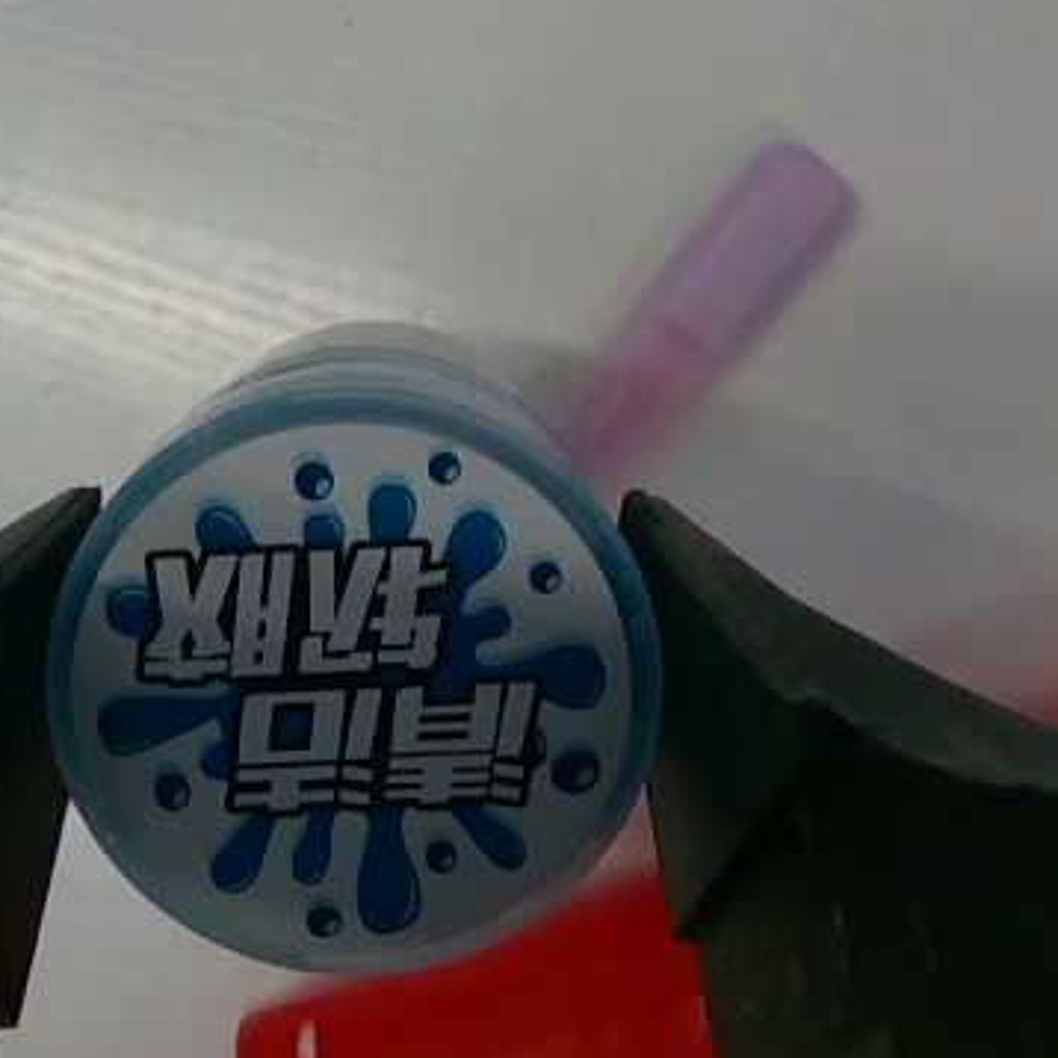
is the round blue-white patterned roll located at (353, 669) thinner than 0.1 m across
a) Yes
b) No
a
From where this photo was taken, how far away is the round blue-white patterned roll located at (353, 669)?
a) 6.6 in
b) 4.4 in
b
